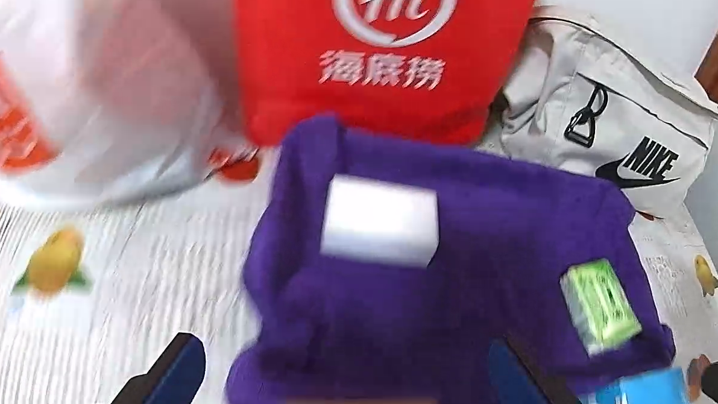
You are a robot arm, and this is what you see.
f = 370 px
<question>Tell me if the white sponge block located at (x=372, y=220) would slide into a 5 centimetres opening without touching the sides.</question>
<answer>No</answer>
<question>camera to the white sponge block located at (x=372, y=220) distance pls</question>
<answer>10.0 inches</answer>
